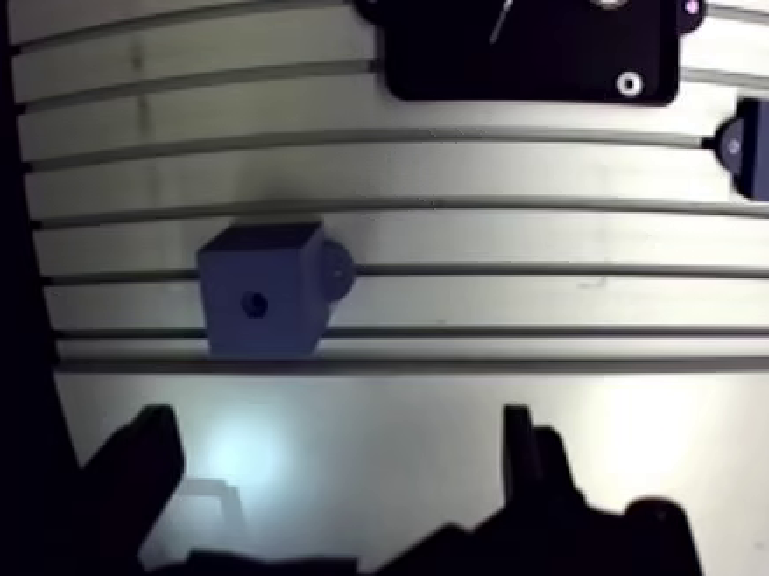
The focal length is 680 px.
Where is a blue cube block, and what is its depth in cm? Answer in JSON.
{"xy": [274, 270], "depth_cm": 42.1}
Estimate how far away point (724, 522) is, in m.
0.579
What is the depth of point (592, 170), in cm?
46.4
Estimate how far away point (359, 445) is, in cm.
54.1
